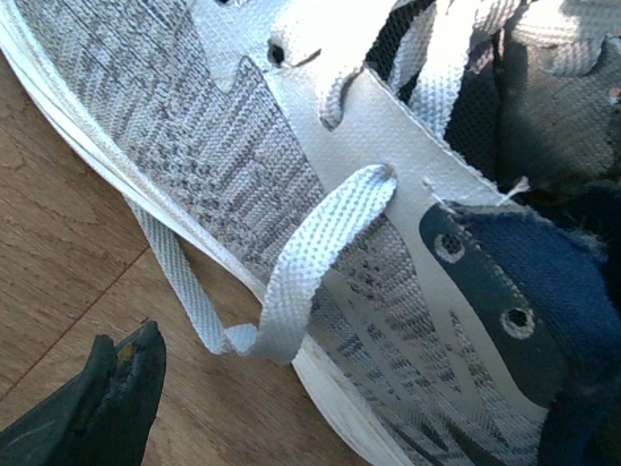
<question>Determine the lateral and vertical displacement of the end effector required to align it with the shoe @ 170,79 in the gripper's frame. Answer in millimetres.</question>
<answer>Left by 38 mm, up by 44 mm</answer>
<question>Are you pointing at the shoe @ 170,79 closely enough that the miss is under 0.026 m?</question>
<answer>No</answer>
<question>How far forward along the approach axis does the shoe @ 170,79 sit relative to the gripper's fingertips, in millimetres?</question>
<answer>About 23 mm</answer>
